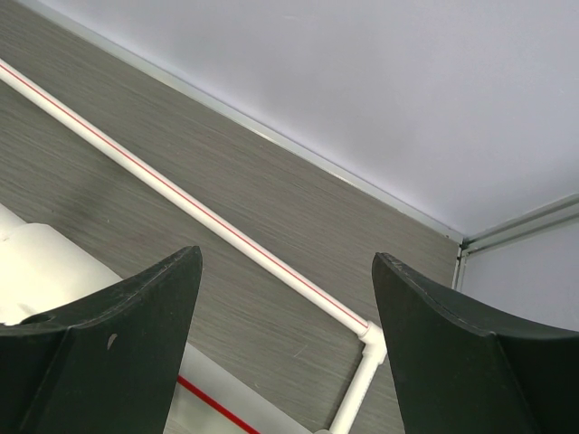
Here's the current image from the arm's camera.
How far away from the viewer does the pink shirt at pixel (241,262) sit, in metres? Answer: This photo doesn't show any pink shirt.
Does this frame include the red-striped pipe? Answer yes or no. Answer: Yes.
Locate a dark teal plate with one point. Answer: I don't see a dark teal plate.
